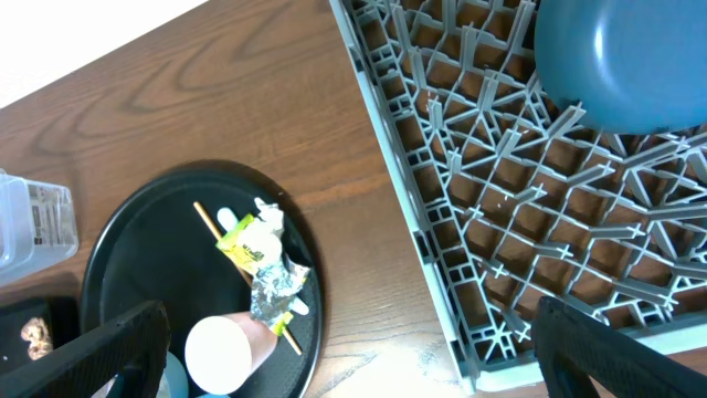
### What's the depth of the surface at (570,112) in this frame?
11.8 inches

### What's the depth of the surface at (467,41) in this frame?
14.6 inches

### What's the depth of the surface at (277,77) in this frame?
18.9 inches

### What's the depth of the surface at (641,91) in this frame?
10.9 inches

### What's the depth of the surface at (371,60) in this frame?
16.6 inches

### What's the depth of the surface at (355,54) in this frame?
14.1 inches

